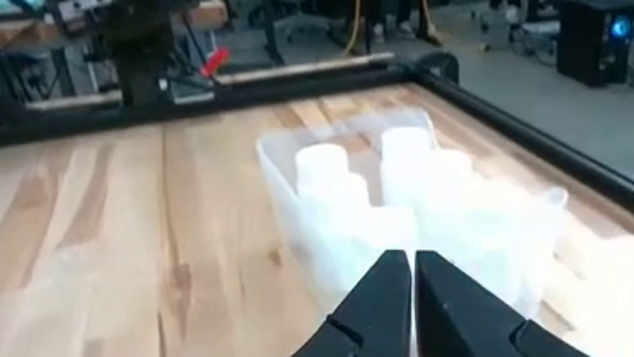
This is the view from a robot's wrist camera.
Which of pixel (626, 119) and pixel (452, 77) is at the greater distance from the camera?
Pixel (626, 119)
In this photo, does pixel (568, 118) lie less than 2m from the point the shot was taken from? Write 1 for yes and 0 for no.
0
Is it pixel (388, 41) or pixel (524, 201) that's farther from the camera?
Pixel (388, 41)
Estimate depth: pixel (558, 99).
3.37m
